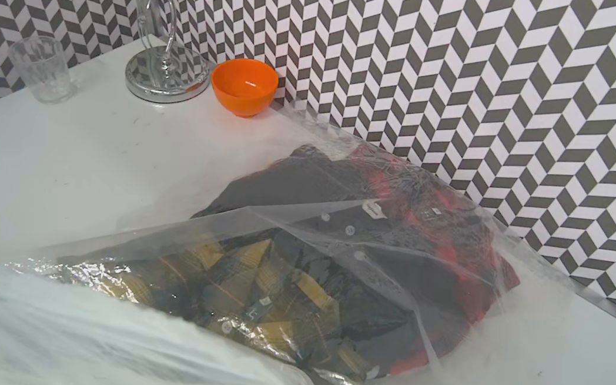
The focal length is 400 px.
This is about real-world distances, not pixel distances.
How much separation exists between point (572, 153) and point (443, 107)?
149 millimetres

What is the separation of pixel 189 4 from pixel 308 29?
27.1 centimetres

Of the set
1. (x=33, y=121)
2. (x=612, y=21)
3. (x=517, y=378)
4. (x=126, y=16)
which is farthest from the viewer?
(x=126, y=16)

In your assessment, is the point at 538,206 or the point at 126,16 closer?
the point at 538,206

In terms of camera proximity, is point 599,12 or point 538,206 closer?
point 599,12

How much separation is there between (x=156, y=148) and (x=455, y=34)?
443 millimetres

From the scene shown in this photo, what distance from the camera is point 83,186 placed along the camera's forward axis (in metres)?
0.536

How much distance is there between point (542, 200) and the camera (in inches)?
20.56

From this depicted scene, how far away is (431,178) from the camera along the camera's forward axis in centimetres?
58.9

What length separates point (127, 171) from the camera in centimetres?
56.3

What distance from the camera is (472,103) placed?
1.655 ft

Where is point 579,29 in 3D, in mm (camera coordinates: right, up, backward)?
(265, 151, -404)

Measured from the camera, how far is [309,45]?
1.962 feet

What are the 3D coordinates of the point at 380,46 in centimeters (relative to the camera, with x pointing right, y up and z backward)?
(9.6, 18.2, -53.2)

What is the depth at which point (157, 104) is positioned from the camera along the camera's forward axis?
66.5 centimetres

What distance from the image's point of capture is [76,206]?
20.22 inches

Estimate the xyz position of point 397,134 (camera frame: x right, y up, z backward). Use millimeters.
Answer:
(130, 80, -594)

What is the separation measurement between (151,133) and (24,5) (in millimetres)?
279

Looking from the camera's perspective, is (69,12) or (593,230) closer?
(593,230)

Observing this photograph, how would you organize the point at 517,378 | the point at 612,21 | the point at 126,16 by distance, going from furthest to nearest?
the point at 126,16, the point at 517,378, the point at 612,21

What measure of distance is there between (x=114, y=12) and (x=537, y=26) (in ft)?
2.275

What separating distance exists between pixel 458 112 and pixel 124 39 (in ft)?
2.131

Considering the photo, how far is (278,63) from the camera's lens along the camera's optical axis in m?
0.659
